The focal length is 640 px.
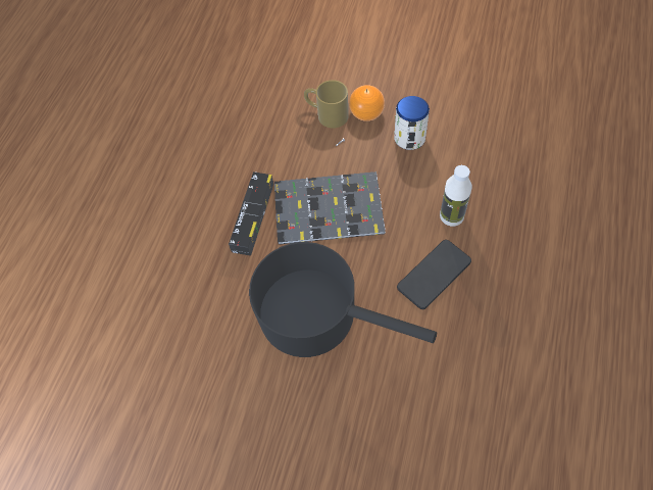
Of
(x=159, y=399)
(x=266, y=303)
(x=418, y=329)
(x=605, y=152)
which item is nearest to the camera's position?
(x=418, y=329)

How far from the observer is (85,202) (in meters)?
1.476

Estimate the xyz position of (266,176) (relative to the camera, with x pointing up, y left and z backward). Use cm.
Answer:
(15.3, 13.3, -143.9)

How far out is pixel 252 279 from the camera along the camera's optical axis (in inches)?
48.51

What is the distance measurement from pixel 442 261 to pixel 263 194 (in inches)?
16.31

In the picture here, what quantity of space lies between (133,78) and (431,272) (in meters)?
0.911

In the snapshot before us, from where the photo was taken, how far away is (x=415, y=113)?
1413mm

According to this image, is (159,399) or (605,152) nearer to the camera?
(159,399)

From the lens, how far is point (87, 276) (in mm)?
1385

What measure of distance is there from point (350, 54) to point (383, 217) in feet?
1.652

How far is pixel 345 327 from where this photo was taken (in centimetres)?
123.7

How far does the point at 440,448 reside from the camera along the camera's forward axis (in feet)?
3.849

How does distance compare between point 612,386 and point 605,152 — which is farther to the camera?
point 605,152

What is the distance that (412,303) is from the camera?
1.314 meters

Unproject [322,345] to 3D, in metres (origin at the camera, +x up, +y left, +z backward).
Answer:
(-0.192, 0.007, -1.230)

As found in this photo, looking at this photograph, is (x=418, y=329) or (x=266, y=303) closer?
(x=418, y=329)

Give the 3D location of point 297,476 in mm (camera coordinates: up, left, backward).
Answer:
(-417, 52, -1165)

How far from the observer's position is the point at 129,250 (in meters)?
1.410

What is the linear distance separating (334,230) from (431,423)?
453mm

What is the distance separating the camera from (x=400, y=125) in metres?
1.437

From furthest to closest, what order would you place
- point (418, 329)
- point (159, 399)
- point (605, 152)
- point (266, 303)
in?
point (605, 152) > point (266, 303) > point (159, 399) > point (418, 329)

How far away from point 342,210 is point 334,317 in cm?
25.2

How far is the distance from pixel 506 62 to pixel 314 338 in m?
0.908
